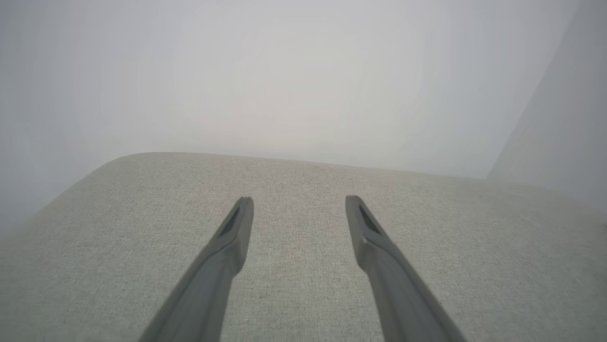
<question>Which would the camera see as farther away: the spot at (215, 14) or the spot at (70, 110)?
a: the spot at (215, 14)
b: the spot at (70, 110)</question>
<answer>b</answer>
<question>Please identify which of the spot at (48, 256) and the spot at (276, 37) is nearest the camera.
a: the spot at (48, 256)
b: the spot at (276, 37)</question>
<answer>a</answer>
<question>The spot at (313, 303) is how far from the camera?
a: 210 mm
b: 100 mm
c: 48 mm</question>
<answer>a</answer>
